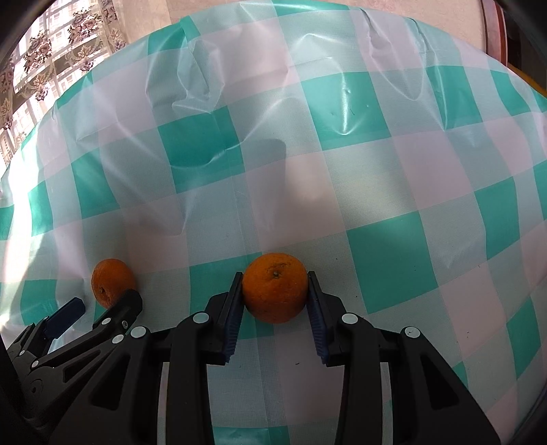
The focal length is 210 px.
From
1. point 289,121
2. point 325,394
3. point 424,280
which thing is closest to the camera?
point 325,394

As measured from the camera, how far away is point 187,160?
0.140 meters

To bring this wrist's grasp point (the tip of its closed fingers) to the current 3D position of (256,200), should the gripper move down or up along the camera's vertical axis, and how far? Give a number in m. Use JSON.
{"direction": "up", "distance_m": 0.055}

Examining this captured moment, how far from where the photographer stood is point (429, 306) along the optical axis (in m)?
0.099

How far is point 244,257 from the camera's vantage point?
0.138 m

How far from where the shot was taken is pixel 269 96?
0.408ft

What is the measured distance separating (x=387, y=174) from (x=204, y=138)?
0.427ft

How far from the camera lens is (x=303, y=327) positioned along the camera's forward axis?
11.1 cm

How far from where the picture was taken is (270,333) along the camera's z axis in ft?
0.366

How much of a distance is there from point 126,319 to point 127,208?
0.087m

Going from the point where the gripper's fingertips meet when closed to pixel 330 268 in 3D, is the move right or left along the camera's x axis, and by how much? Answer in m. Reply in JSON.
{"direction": "right", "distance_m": 0.033}

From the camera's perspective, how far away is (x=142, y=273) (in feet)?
0.468

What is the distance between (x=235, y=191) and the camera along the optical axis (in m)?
0.145

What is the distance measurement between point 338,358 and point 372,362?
0.044 feet

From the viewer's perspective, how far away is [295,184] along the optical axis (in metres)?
0.139

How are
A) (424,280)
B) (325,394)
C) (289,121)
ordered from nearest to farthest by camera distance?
(325,394)
(424,280)
(289,121)

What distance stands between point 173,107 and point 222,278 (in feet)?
0.402

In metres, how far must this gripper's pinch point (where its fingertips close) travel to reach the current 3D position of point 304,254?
0.027

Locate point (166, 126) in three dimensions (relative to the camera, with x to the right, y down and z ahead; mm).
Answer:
(-76, -71, 122)

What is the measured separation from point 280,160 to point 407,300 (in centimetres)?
12.4

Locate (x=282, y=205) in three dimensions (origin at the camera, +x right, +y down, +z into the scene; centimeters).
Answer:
(0.5, -1.5, 14.0)

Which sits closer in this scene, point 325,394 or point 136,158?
point 325,394

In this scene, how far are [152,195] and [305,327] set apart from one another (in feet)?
0.465

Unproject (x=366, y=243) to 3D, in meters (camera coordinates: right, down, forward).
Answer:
(0.059, 0.010, 0.125)

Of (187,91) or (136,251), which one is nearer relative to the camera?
(187,91)

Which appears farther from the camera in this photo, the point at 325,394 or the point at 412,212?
the point at 412,212

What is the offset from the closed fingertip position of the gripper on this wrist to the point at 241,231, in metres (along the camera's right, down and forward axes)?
(-0.023, -0.034, 0.013)
